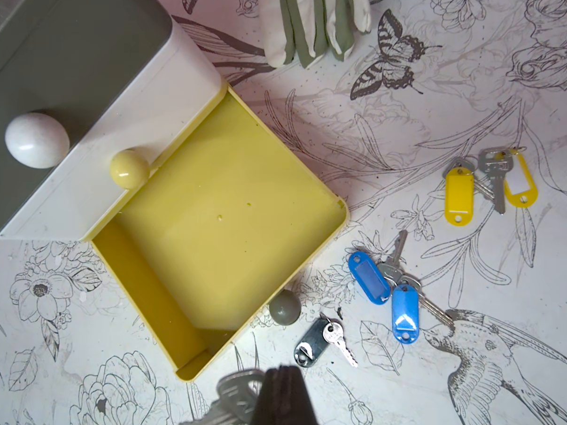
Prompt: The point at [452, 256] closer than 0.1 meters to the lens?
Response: No

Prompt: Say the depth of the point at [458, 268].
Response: ~0.28 meters

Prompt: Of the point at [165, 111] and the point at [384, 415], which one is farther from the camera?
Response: The point at [384, 415]

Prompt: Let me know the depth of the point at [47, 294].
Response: ~0.39 meters

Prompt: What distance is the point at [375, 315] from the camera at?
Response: ~0.29 meters

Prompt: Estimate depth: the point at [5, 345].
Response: ~0.40 meters

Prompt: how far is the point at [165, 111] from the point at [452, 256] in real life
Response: ~0.27 meters

